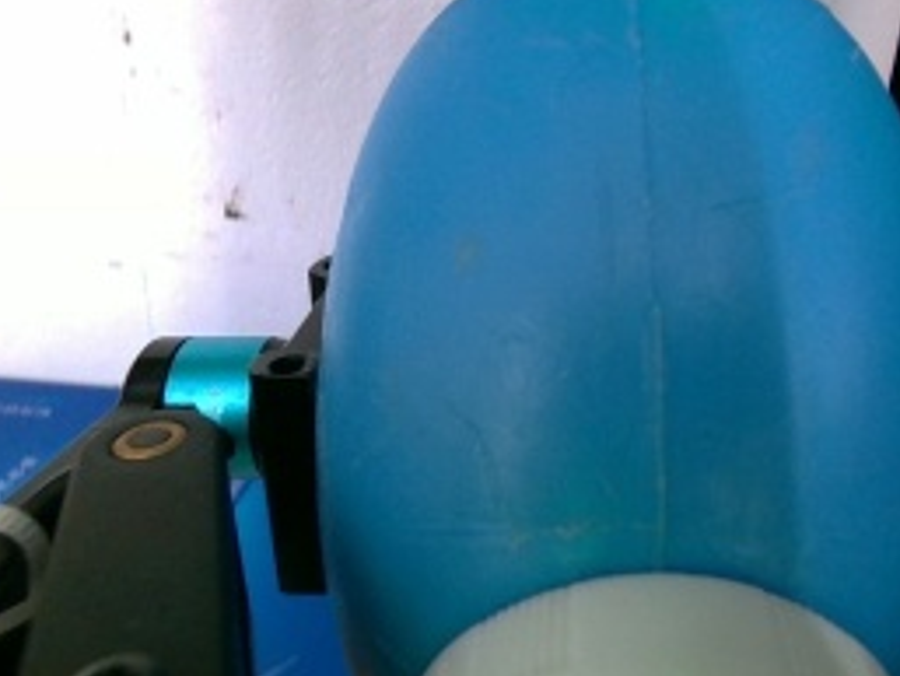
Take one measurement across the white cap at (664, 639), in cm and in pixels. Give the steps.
Physical size: about 3.2 cm
Edge pixels: (457, 639), (852, 639)
Size in the image = 852 - 457 = 395 px
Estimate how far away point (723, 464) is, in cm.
6.4
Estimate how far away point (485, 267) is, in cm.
6.9
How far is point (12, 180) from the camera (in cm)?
30.4
